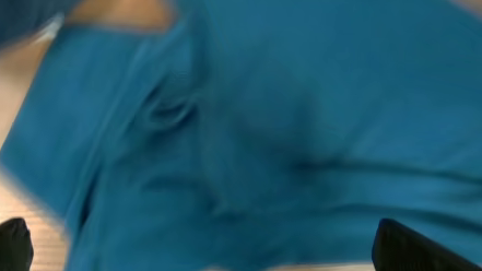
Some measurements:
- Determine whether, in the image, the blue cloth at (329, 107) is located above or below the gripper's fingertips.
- above
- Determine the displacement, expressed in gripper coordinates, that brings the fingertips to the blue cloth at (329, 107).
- right 13.2 centimetres / down 9.1 centimetres / forward 26.8 centimetres
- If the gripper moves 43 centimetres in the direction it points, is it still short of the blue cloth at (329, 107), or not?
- no
